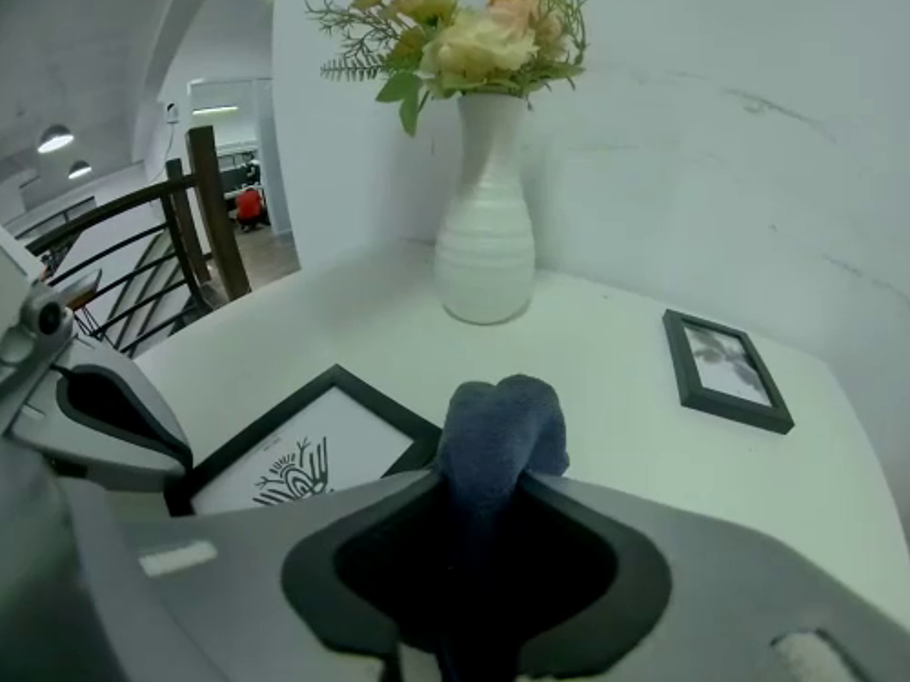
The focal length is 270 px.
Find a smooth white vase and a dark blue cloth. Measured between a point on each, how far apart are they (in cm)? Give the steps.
Smooth white vase: at (485, 257), depth ≈ 22.6 cm
Dark blue cloth: at (503, 419), depth ≈ 10.6 cm
Offset across the image ≈ 10.0 cm
Depth offset = 22.6 − 10.6 = 12.0 cm
Distance = √(offset across the image² + depth offset²) = √(10.0² + 12.0²) = 15.6 cm
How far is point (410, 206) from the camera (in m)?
0.47
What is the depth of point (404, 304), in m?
0.30
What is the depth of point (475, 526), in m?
0.09
